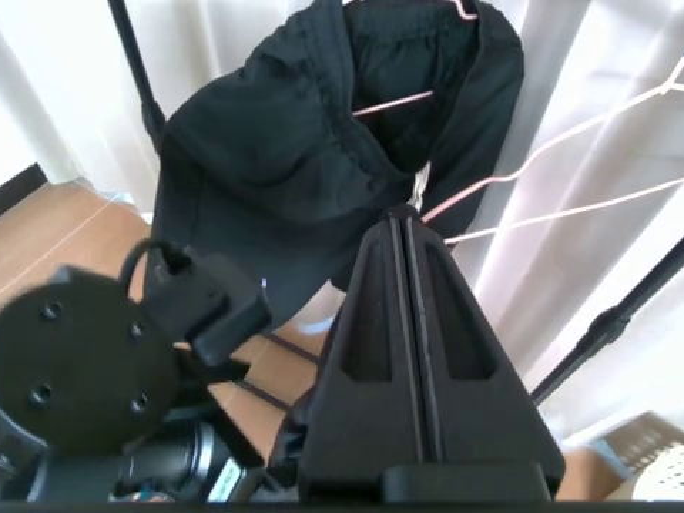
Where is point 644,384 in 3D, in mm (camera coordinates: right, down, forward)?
(617, 259, 903)

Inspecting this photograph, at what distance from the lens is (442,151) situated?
0.618 metres

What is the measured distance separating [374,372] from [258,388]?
134.4 centimetres

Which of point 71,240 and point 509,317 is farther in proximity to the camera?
point 71,240

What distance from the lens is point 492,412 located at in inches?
3.01

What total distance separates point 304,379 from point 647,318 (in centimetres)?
89.8

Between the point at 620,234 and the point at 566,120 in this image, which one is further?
the point at 620,234

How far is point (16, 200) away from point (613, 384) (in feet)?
6.537

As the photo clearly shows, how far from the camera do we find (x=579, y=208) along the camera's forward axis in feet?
2.459

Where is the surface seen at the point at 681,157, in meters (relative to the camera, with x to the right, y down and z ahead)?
(0.434, -0.126, 0.563)

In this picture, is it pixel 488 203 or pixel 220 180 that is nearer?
pixel 220 180

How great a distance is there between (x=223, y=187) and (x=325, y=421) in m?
0.458

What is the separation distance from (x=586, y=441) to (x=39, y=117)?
6.282 feet

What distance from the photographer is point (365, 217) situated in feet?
2.217

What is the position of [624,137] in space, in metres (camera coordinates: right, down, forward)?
(0.401, -0.168, 0.631)

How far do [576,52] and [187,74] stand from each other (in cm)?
74.7

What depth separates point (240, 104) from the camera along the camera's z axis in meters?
0.455

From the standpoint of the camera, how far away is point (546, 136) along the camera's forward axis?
620mm

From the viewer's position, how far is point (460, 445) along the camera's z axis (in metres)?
0.072

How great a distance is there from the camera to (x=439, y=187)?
0.655 m

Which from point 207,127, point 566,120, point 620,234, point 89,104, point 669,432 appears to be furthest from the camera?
point 89,104

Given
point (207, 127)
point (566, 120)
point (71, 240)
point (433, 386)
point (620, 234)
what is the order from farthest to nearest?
point (71, 240) > point (620, 234) > point (566, 120) > point (207, 127) > point (433, 386)

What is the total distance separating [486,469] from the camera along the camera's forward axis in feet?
0.216
